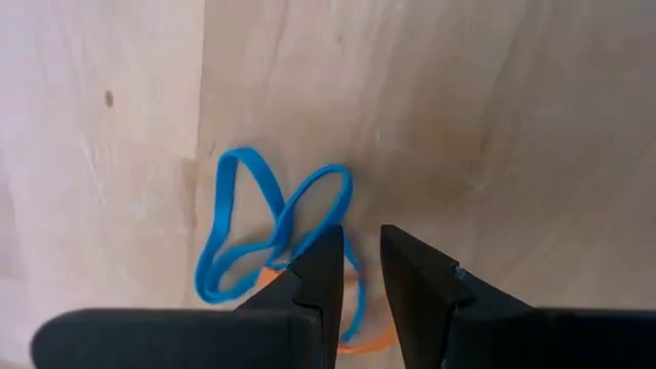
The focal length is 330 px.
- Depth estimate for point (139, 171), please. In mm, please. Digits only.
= 132
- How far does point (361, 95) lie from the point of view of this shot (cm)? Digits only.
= 10.5
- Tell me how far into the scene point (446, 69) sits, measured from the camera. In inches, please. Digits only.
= 3.8
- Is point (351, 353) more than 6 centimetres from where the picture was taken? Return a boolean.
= true
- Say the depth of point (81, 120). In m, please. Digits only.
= 0.129
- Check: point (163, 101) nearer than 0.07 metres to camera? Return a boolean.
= false
